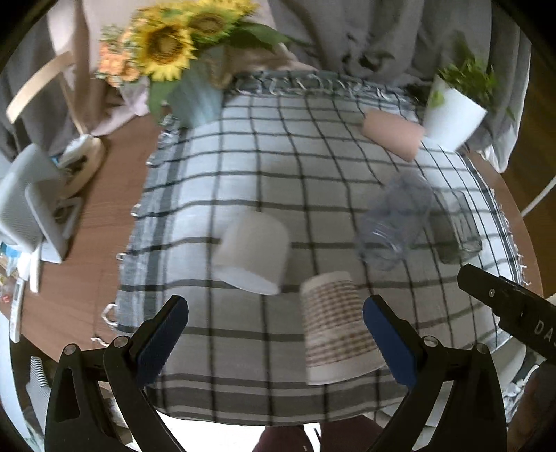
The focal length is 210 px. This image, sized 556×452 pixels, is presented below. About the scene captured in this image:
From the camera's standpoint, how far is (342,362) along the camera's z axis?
0.440 ft

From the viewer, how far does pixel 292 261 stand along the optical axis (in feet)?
0.78

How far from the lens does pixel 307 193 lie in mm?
281

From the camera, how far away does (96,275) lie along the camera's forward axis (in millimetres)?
232

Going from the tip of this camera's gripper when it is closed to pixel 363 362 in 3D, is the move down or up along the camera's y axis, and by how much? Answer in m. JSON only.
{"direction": "down", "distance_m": 0.059}

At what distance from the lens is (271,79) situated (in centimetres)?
39.5

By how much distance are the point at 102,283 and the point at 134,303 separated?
76mm

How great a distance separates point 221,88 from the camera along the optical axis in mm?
319

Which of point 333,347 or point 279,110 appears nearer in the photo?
point 333,347

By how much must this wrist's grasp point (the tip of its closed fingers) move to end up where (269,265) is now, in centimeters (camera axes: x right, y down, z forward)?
(-0.5, -1.0, 4.9)

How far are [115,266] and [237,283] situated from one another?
18.9 centimetres

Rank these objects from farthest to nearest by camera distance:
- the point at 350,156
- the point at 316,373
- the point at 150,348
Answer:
1. the point at 350,156
2. the point at 316,373
3. the point at 150,348

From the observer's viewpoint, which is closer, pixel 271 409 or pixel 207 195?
pixel 271 409

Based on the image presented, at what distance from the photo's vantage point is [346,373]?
128mm

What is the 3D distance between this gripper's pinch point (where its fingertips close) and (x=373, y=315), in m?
0.06

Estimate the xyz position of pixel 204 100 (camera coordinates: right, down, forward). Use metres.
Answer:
(-0.129, -0.245, 0.316)

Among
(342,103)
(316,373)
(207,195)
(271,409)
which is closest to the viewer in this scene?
(316,373)

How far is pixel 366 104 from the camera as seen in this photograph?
1.326ft

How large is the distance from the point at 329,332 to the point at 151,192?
0.31m

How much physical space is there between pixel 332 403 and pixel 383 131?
0.39m

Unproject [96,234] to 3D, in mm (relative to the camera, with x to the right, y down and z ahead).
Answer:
(-297, -3, 264)

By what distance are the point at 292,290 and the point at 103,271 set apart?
0.27 metres

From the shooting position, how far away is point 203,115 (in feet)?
1.14

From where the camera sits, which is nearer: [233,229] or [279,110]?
[233,229]

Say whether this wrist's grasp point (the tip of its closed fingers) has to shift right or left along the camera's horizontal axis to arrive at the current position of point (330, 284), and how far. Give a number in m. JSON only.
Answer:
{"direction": "right", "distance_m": 0.048}

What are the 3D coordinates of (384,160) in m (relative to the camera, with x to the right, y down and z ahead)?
(0.187, -0.130, 0.316)

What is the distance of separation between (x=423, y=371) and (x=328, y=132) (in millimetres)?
381
